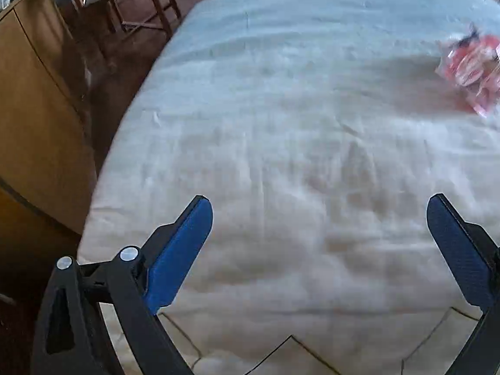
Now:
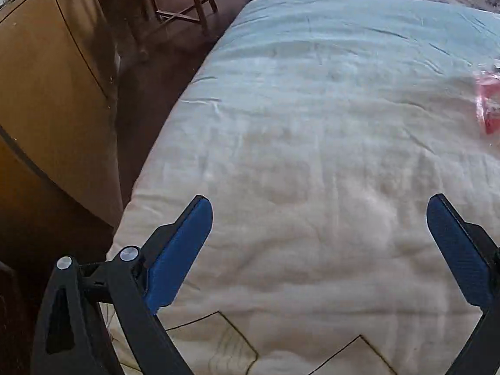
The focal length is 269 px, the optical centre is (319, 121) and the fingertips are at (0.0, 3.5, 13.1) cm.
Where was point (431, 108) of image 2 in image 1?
[368, 92]
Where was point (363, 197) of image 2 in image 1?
[289, 192]
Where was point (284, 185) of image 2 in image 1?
[214, 186]
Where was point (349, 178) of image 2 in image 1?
[276, 173]
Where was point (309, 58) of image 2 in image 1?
[245, 55]
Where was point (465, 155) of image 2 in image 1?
[403, 139]
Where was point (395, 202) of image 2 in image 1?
[324, 196]
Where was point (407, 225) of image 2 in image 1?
[338, 218]
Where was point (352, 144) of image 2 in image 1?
[281, 138]
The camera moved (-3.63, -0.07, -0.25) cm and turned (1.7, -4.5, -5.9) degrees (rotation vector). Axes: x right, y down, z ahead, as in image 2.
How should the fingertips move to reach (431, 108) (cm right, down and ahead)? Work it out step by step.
Same point in image 1: (368, 92)
Lens distortion: too large to triangulate
Depth by eye ≈ 20.6 cm
Right of the camera ≈ 9.1 cm
Down from the camera ≈ -1.1 cm
Offset = (right, down, depth) − fingertips = (9.1, -1.1, 20.6) − (0.0, 3.5, 13.1) = (9.1, -4.6, 7.5) cm
Would closing now pinch that exact spot? no
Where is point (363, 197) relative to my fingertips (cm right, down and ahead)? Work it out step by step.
Same point in image 1: (289, 192)
Lens distortion: small
With the camera's turn undone = (289, 192) rotated by (-1.7, 4.5, 5.9) degrees = (303, 198)
Parallax in x = 303 − 363 = -60 px
Pixels from centre = 303 − 319 = -16 px
Depth = (focal length × move right − pixels from centre × move ahead) / parallax = (269 × (-3.63) − (-16) × (-0.25)) / (-60) = (-976.47 − 4) / (-60) = -980.47 / (-60) = 16.3 cm
Right of the camera ≈ 2.7 cm
Down from the camera ≈ 4.8 cm
Offset = (right, down, depth) − fingertips = (2.7, 4.8, 16.3) − (0.0, 3.5, 13.1) = (2.7, 1.3, 3.2) cm
Would closing now pinch that exact spot? no
